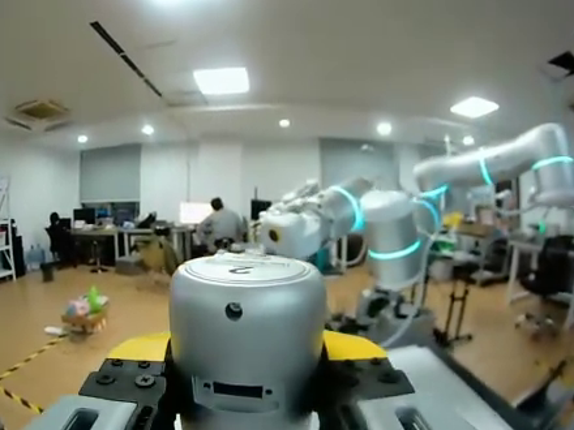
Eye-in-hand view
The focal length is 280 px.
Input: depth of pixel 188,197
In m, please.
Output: 4.76 metres
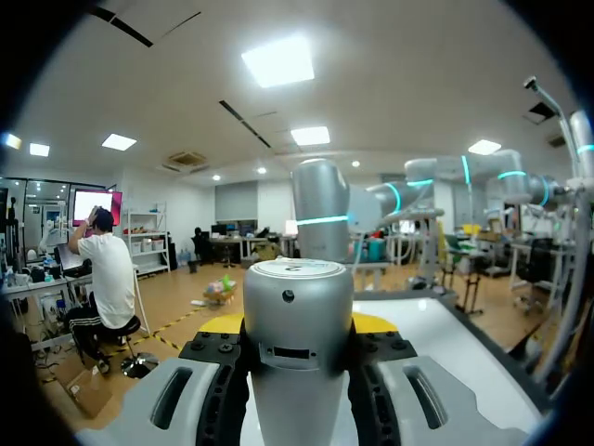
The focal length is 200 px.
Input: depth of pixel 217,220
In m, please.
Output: 5.59 metres
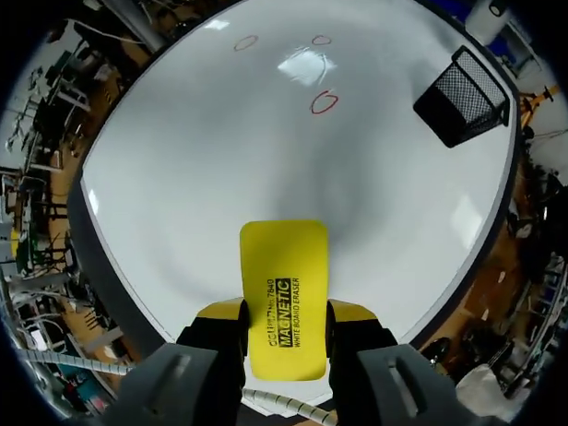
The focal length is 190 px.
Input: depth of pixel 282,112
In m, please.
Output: 0.19 metres
